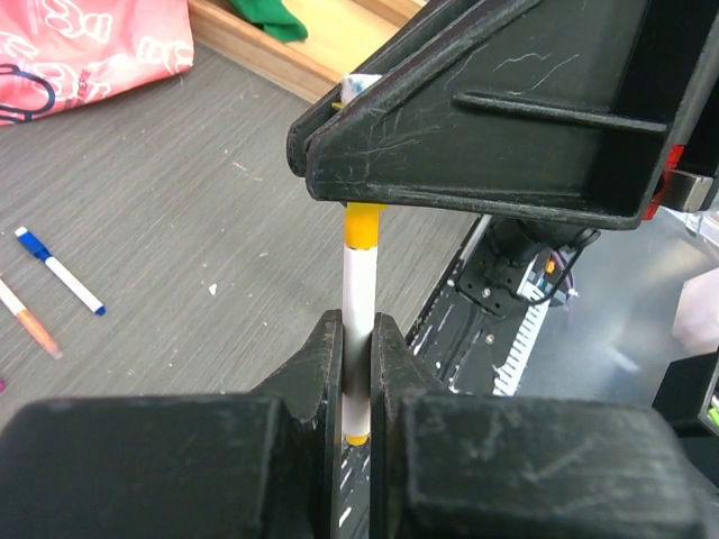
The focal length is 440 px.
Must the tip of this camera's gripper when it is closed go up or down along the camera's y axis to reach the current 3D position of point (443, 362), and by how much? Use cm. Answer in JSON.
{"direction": "down", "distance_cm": 8.3}

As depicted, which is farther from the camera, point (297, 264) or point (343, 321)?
point (297, 264)

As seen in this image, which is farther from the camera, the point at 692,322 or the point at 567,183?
the point at 692,322

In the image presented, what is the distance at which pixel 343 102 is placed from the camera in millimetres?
104

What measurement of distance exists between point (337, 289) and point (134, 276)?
20.3 cm

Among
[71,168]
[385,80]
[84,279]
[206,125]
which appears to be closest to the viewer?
[385,80]

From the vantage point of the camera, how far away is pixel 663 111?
101mm

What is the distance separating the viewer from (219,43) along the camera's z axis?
21.59 inches

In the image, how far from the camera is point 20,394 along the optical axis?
362mm

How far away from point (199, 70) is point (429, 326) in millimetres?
421

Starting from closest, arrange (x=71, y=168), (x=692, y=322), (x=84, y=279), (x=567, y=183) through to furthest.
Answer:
(x=567, y=183) → (x=84, y=279) → (x=71, y=168) → (x=692, y=322)

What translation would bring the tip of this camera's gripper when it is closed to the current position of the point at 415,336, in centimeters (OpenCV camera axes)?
(6.4, 5.5, 33.9)

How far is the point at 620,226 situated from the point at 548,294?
0.45 meters

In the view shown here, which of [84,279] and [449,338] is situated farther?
[449,338]

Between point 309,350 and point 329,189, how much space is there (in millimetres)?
38

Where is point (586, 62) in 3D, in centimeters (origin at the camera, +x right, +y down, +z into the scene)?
(5.3, -4.9, 10.2)

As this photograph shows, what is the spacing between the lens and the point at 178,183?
18.76 inches

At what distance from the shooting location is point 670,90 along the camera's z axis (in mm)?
99

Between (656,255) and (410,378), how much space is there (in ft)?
2.31

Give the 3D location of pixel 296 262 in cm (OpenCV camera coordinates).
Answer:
(-6.9, -1.0, 48.0)

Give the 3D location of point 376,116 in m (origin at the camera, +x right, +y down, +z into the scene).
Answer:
(0.004, -0.033, 0.093)

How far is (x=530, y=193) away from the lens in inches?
4.47

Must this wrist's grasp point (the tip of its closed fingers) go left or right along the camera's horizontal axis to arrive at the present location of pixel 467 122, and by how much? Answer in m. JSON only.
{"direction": "right", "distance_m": 0.027}

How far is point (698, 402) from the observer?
46.5cm

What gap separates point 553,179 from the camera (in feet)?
0.37

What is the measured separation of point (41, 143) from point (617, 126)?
53.2cm

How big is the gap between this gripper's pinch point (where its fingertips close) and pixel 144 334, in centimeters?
32.8
